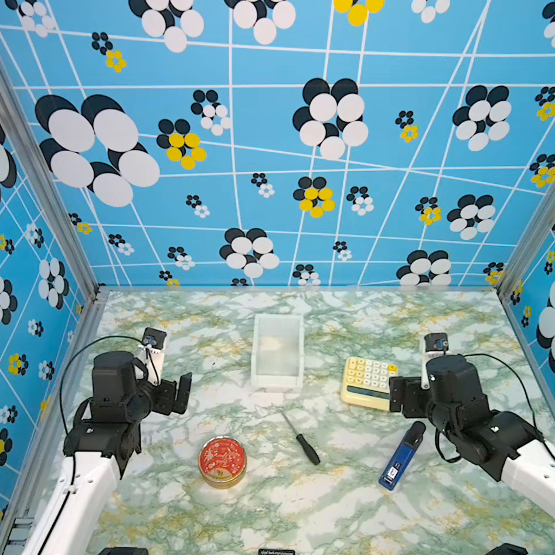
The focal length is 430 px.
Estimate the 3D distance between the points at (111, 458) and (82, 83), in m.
0.733
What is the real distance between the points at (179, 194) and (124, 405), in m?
0.615
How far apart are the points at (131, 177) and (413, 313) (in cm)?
79.3
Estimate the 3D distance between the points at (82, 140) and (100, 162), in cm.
5.5
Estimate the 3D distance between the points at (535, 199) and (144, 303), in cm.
102.6
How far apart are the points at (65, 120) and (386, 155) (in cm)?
69.4
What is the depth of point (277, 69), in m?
0.835
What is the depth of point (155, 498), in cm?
86.5
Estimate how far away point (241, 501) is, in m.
0.860
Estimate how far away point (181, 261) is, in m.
1.201
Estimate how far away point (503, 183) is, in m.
1.008
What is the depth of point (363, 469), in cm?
89.6
